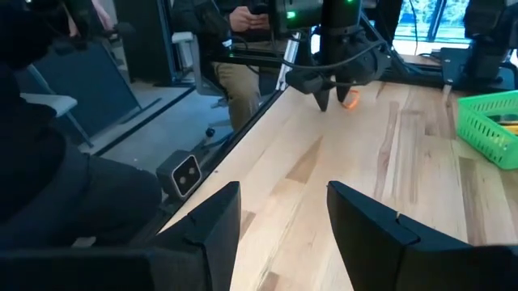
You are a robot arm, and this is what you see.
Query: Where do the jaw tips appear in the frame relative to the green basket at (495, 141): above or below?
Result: Below.
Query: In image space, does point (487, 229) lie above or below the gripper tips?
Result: Below.
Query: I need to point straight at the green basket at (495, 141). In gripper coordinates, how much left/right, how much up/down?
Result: Right: 0.294 meters, down: 0.060 meters.
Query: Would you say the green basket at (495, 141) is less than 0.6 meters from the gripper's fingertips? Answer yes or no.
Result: Yes.
